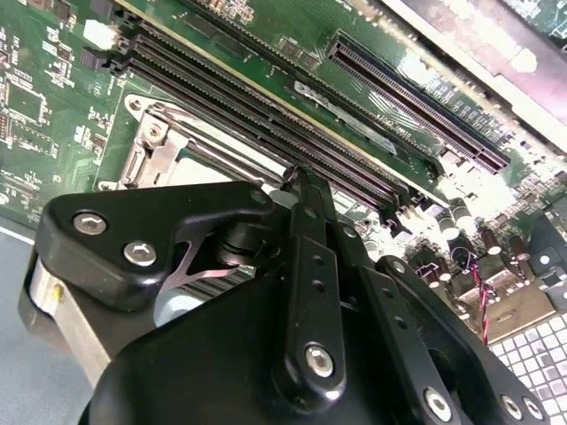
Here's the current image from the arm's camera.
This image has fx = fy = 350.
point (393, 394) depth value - 6.9 centimetres
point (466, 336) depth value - 9.6 centimetres
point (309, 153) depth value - 16.5 centimetres
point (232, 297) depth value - 7.9 centimetres
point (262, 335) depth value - 7.3 centimetres
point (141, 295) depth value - 7.1 centimetres
